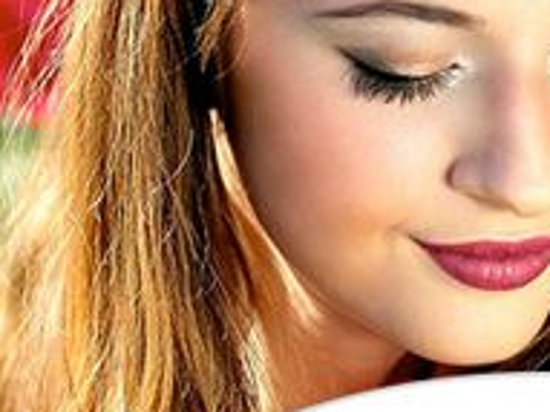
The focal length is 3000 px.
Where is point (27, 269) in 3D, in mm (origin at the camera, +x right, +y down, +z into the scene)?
(-148, 38, 1822)

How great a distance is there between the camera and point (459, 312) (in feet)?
4.79

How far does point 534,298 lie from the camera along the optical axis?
1.47 meters

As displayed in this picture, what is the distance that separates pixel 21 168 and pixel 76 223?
1.18ft

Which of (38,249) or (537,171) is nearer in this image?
(537,171)

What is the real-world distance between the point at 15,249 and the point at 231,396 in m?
0.31

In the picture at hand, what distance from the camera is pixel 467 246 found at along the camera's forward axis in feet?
4.71

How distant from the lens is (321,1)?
4.67 feet

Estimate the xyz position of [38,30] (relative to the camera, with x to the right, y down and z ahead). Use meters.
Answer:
(-0.13, -0.10, 1.71)

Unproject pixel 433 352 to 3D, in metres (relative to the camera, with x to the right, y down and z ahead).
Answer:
(0.08, 0.07, 1.48)

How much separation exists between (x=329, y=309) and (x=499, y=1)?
0.78ft

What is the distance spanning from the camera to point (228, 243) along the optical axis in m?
1.57

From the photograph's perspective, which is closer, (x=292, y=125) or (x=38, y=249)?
(x=292, y=125)

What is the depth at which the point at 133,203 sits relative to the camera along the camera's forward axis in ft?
5.08

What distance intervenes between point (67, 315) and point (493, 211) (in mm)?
308

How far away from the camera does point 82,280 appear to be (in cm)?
161

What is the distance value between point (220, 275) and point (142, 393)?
0.07m

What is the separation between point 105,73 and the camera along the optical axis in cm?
157

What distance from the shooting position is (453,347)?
1.48 meters

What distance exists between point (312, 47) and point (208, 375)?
21 centimetres

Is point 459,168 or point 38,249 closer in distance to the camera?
point 459,168
